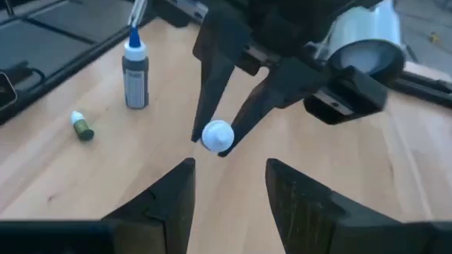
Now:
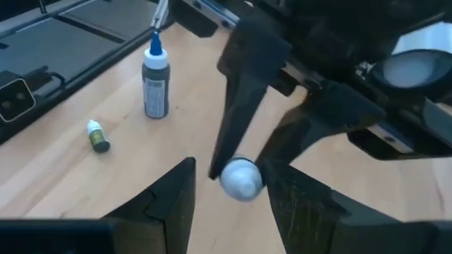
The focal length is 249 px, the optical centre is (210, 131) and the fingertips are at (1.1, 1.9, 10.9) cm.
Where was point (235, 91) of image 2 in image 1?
[209, 70]
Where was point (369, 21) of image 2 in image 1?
[306, 8]
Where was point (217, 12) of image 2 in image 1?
[191, 4]
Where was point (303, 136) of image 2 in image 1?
[264, 104]
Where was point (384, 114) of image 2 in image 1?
[326, 81]
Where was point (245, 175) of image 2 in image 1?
[220, 129]
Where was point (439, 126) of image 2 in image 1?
[364, 91]
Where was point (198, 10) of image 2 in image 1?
[175, 3]
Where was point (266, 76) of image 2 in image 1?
[233, 57]
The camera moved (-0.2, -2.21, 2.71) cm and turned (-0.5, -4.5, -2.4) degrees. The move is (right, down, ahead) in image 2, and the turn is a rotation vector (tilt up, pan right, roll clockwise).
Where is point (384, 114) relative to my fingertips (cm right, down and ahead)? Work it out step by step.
Same point in image 1: (326, 81)
Lens distortion: small
Without the rotation = (326, 81) rotated by (0.5, 4.5, 2.4) degrees = (353, 82)
Parallax in y = 82 - 114 = -32 px
Pixels from centre = 82 - 131 = -49 px
Depth = (focal length * move down - pixels from centre * move ahead) / parallax = (249 * (-2.21) - (-49) * 2.71) / (-32) = (-550.29 - (-132.79)) / (-32) = -417.5 / (-32) = 13.0 cm
Right of the camera = (x - centre x) * depth / focal length = (384 - 210) * 13.0 / 249 = 9.1 cm
Down from the camera = (y - centre y) * depth / focal length = (114 - 131) * 13.0 / 249 = -0.9 cm
Offset = (right, down, depth) - fingertips = (9.1, -0.9, 13.0) - (1.1, 1.9, 10.9) = (8.0, -2.8, 2.1) cm
Would the fingertips close on that exact spot? no
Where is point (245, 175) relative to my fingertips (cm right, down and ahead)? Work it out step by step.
Same point in image 1: (220, 129)
Lens distortion: small
Without the rotation = (220, 129) rotated by (0.5, 4.5, 2.4) degrees = (240, 128)
Parallax in y = 128 - 175 = -47 px
Pixels from centre = 128 - 131 = -3 px
Depth = (focal length * move down - pixels from centre * move ahead) / parallax = (249 * (-2.21) - (-3) * 2.71) / (-47) = (-550.29 - (-8.13)) / (-47) = -542.16 / (-47) = 11.5 cm
Right of the camera = (x - centre x) * depth / focal length = (245 - 210) * 11.5 / 249 = 1.6 cm
Down from the camera = (y - centre y) * depth / focal length = (175 - 131) * 11.5 / 249 = 2.0 cm
Offset = (right, down, depth) - fingertips = (1.6, 2.0, 11.5) - (1.1, 1.9, 10.9) = (0.5, 0.1, 0.6) cm
Would the fingertips close on that exact spot? yes
